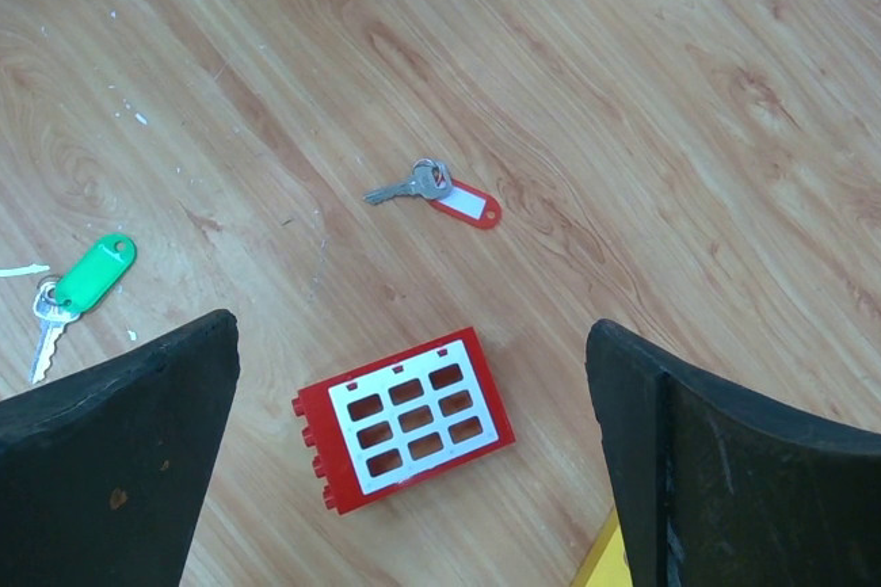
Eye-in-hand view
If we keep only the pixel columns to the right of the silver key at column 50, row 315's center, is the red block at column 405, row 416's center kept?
yes

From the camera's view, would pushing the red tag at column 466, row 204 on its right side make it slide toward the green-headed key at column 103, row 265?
yes

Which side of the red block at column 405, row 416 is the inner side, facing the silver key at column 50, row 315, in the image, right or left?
left

